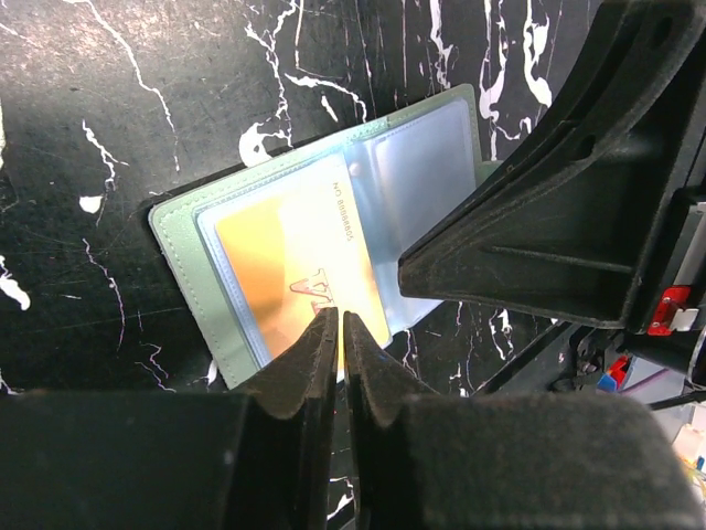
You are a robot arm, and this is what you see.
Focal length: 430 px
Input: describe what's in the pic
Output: An open pale green card holder with clear sleeves and an orange-yellow card lies on a black marble-patterned surface, with black gripper parts in view.
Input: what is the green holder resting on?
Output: It's on a black surface with white marble-like veins.
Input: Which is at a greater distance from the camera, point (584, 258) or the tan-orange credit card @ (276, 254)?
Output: the tan-orange credit card @ (276, 254)
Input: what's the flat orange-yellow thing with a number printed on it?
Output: a plastic card
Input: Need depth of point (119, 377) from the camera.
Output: 0.147 m
